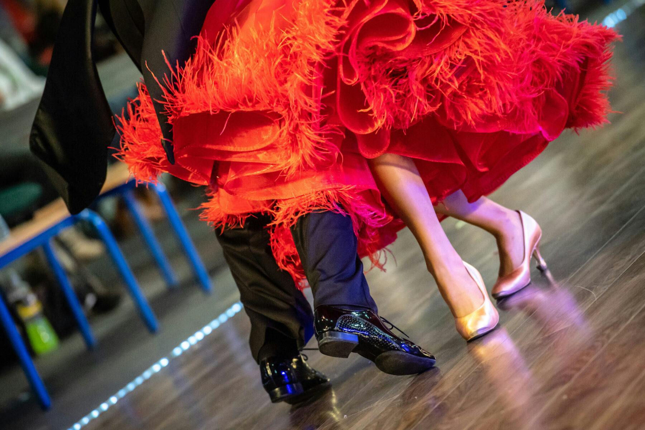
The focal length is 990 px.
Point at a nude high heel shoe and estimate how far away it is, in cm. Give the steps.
Position in the image: (525, 267)
Opposite edges: (505, 296), (537, 224)
Size in the image = sqrt((537 - 505)^2 + (296 - 224)^2) = 79 px
Actual size ≈ 16.2 cm
Distance from the camera = focal length * actual size / size in the image = 990 * 16.2 / 79 = 203.0 cm
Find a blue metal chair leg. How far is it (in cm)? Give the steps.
Position in the image: (121, 267)
Opposite edges: (87, 209), (156, 330)
Size in the image = sqrt((156 - 87)^2 + (330 - 209)^2) = 139 px
Actual size ≈ 47.8 cm
Distance from the camera = focal length * actual size / size in the image = 990 * 47.8 / 139 = 340.4 cm
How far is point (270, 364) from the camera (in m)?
1.959
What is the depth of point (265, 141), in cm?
173.7
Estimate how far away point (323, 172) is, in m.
1.759
